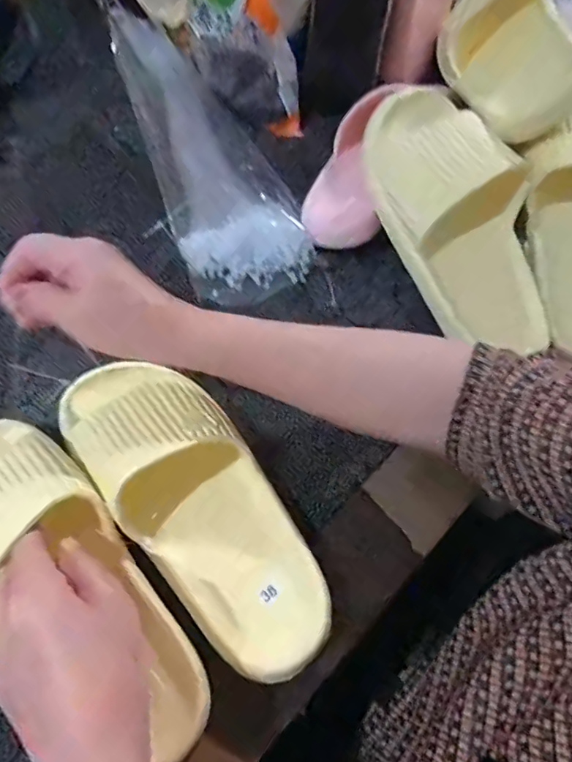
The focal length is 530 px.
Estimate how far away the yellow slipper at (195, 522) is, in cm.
35.6
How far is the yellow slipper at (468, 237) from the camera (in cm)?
45.3
